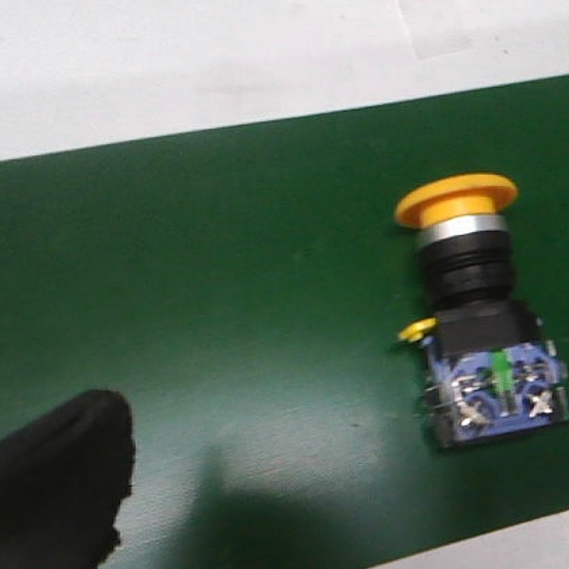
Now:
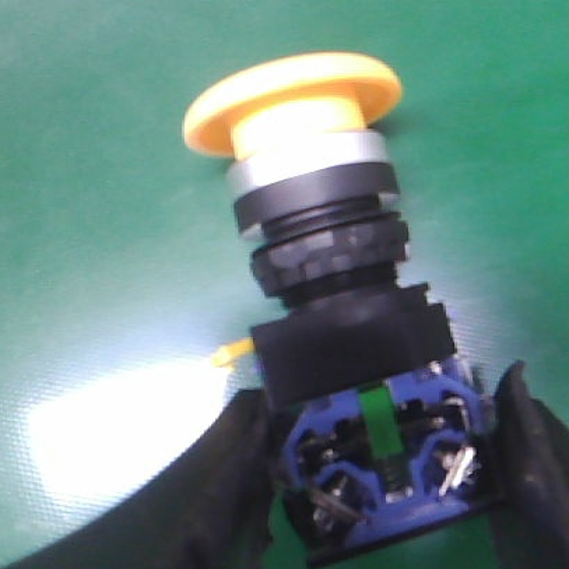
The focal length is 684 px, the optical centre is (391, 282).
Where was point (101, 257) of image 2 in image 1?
[199, 311]
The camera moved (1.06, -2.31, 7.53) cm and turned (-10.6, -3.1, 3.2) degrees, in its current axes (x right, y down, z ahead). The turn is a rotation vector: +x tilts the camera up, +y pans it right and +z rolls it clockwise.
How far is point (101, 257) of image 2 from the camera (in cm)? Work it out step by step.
Same point in image 1: (199, 311)
Lens distortion: small
With the camera's turn undone = (199, 311) rotated by (10.6, 3.1, -3.2) degrees = (235, 194)
Parallax in x = 235 - 101 = 134 px
Pixels from centre = 235 - 391 = -156 px
Depth = (focal length · move right - pixels from centre · move ahead) / parallax = (684 · 1.06 - (-156) · 7.53) / 134 = (725.04 - (-1174.68)) / 134 = 1899.72 / 134 = 14.2 cm
